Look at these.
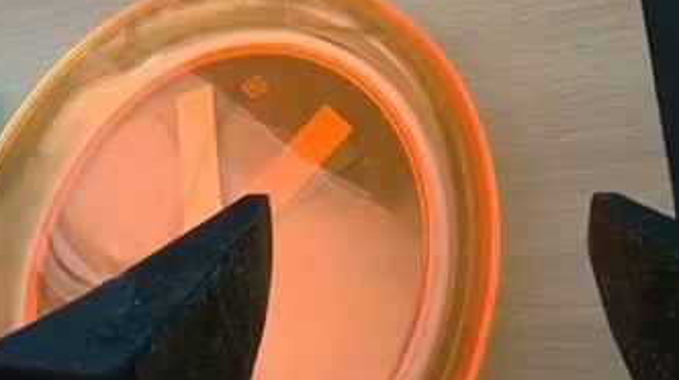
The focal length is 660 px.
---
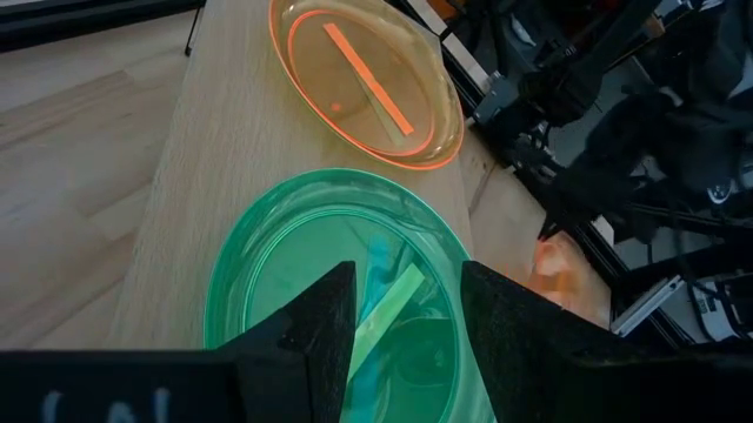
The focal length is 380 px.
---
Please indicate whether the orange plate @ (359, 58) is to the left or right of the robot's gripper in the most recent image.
Left

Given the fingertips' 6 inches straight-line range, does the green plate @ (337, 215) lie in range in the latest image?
Yes

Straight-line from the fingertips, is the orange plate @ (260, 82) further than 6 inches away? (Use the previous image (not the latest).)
No

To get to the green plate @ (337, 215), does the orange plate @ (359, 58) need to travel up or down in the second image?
Down

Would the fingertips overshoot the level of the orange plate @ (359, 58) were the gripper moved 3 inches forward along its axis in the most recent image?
No

